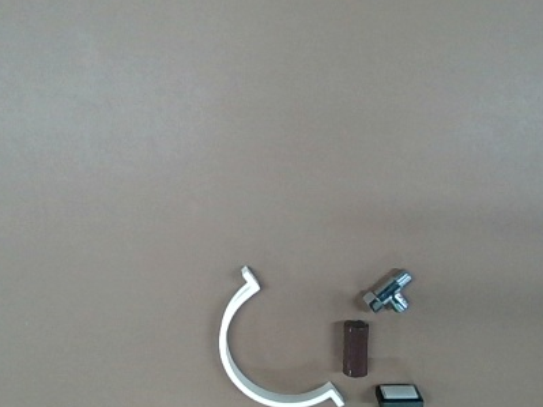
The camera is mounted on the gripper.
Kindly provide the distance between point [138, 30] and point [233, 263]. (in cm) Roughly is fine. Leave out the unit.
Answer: 28
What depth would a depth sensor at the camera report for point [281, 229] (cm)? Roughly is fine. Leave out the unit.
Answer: 61
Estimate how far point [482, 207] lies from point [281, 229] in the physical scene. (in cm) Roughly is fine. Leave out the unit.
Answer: 23
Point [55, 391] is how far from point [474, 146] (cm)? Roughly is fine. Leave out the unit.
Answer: 57
